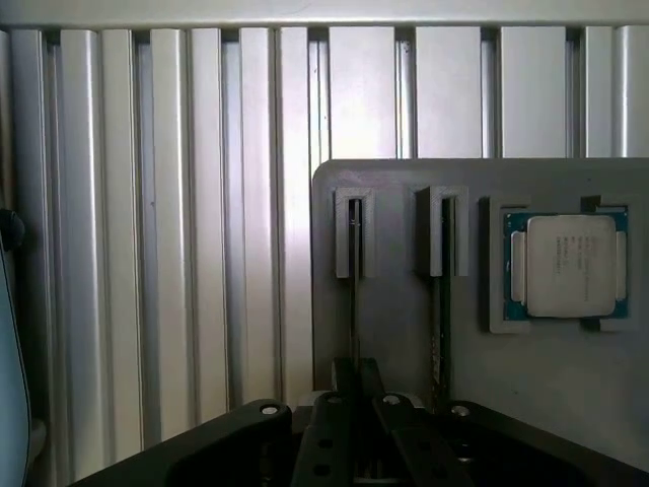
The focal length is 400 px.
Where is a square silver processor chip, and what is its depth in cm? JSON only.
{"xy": [571, 248], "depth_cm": 16.4}
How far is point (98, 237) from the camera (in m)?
0.180
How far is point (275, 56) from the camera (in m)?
0.182
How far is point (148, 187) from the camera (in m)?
0.182
